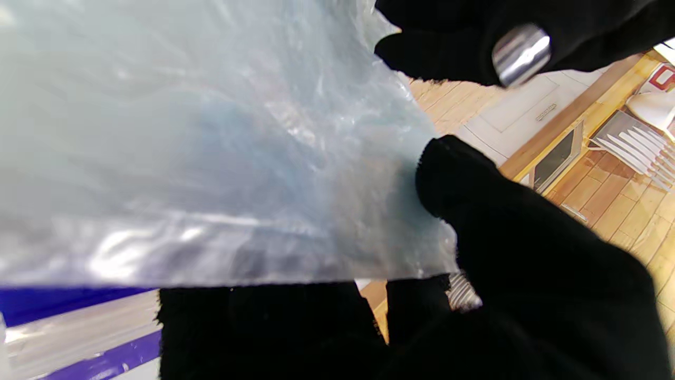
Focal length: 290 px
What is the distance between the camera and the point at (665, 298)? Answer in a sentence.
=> Along the camera's viewing axis, the point at (665, 298) is 41.3 cm out.
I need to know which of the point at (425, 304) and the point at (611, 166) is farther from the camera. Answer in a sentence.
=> Of the point at (425, 304) and the point at (611, 166), the one sitting further away is the point at (611, 166).
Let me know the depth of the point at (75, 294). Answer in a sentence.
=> Measured from the camera, the point at (75, 294) is 13.9 cm away.
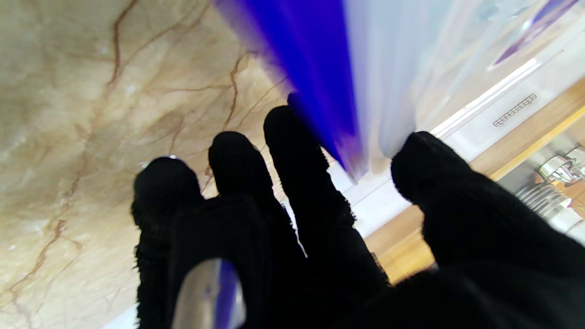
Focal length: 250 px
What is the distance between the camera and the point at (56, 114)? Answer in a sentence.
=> Along the camera's viewing axis, the point at (56, 114) is 9.0 cm out.
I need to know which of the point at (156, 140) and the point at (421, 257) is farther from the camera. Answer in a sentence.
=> Of the point at (156, 140) and the point at (421, 257), the one sitting further away is the point at (421, 257).
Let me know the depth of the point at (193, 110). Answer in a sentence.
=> Measured from the camera, the point at (193, 110) is 12.8 cm away.
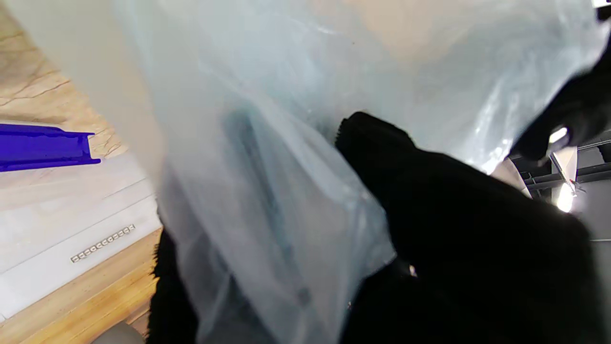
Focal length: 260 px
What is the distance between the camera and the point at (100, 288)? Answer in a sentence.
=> Along the camera's viewing axis, the point at (100, 288) is 35.2 cm out.
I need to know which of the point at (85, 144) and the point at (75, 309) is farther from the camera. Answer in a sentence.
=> Of the point at (85, 144) and the point at (75, 309), the one sitting further away is the point at (75, 309).
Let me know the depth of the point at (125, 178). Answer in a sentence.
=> Measured from the camera, the point at (125, 178) is 38.8 cm away.
